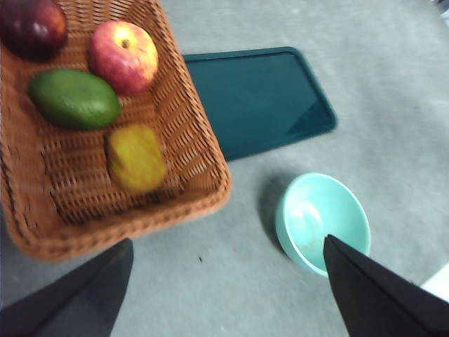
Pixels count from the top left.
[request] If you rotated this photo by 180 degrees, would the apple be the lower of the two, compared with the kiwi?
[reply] Yes
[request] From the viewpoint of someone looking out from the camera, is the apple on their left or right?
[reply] Left
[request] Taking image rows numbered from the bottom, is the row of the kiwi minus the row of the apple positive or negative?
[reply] Negative
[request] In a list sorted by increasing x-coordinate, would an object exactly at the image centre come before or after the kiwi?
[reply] After
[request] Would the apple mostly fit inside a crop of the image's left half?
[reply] Yes
